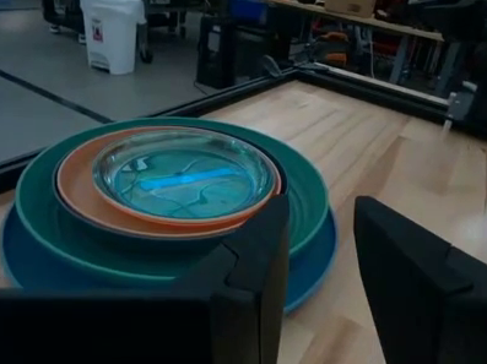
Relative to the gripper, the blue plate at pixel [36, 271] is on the left.
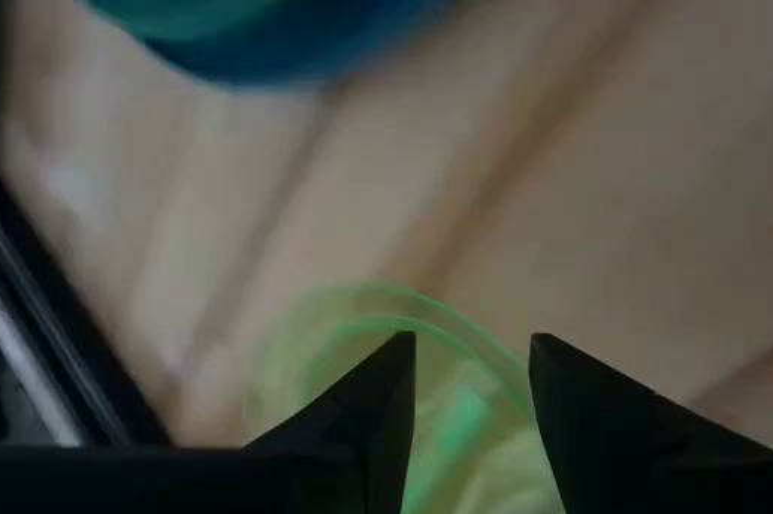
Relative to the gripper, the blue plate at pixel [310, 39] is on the left.
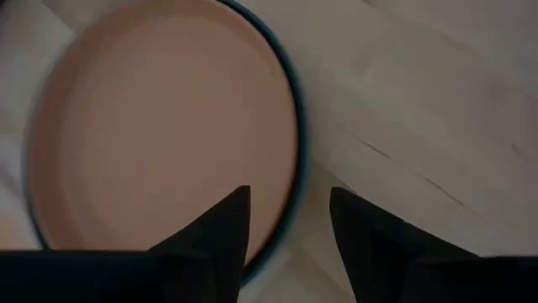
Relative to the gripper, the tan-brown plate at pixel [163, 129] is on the left.
